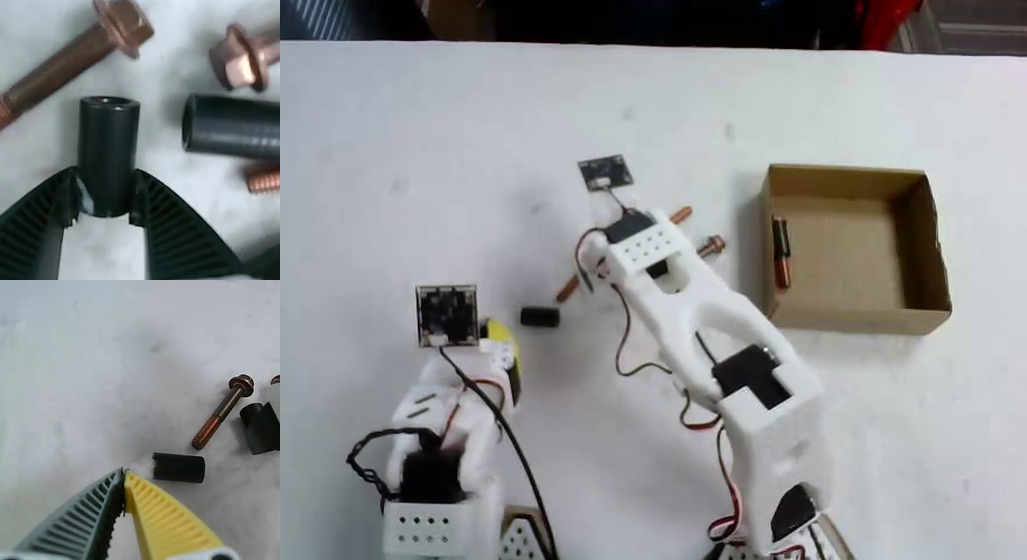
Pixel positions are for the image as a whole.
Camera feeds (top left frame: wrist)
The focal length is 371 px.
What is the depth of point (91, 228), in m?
0.123
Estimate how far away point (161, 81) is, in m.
0.106
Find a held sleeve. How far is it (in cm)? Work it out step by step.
Pixel: (107, 137)
Edges: (78, 155), (134, 158)
Size in the image = √((134 - 78)² + (158 - 155)²) = 56 px
Real size ≈ 1.6 cm
Depth = focal length × real size / size in the image = 371 × 1.6 / 56 = 10.6 cm
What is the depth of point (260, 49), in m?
0.086
